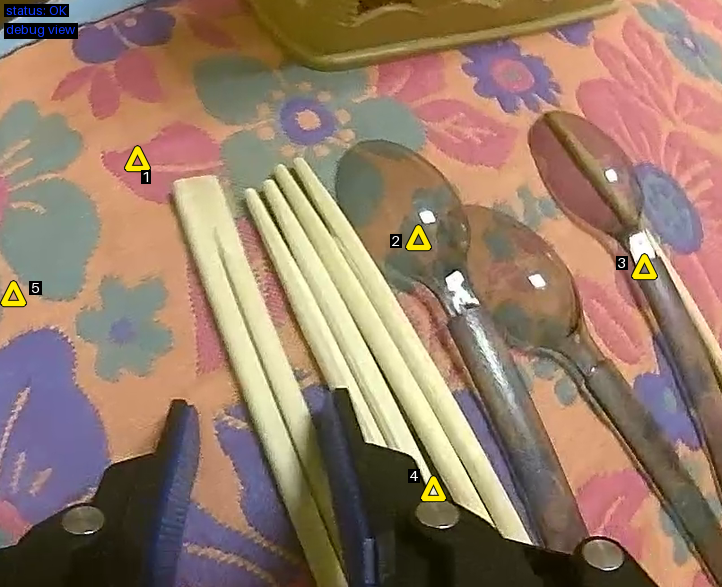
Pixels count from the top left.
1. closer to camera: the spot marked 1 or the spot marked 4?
The spot marked 4.
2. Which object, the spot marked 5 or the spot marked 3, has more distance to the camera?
The spot marked 3.
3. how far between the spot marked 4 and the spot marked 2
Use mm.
69 millimetres.
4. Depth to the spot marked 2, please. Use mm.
155 millimetres.
